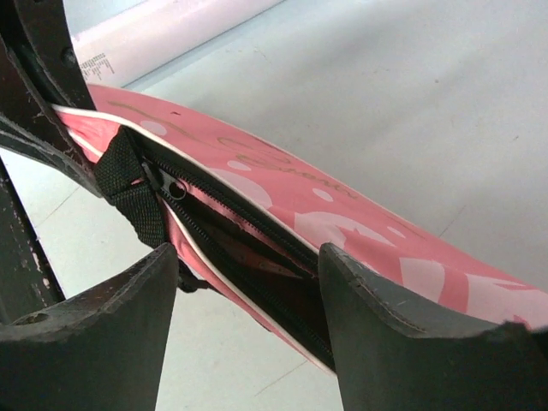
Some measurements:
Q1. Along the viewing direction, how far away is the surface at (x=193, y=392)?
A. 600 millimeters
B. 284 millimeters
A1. B. 284 millimeters

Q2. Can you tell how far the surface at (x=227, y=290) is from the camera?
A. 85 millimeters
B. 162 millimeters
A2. B. 162 millimeters

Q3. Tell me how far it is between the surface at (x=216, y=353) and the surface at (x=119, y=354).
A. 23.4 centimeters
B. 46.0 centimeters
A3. A. 23.4 centimeters

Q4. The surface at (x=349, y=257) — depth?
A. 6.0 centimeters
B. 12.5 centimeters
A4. B. 12.5 centimeters

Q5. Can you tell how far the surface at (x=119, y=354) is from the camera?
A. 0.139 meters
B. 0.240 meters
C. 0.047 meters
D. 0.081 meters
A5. D. 0.081 meters

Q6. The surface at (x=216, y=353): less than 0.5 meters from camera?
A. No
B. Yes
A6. B. Yes

